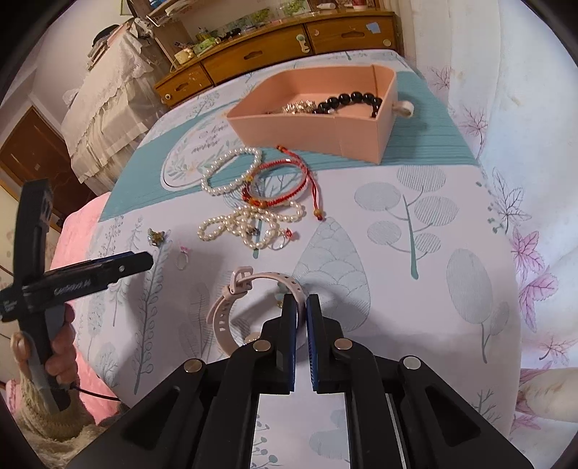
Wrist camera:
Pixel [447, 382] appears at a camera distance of 9.7 cm.
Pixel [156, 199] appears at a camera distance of 27.5 cm.
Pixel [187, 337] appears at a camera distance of 16.6 cm.
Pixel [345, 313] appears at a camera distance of 13.9 cm.
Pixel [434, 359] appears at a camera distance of 10.7 cm.
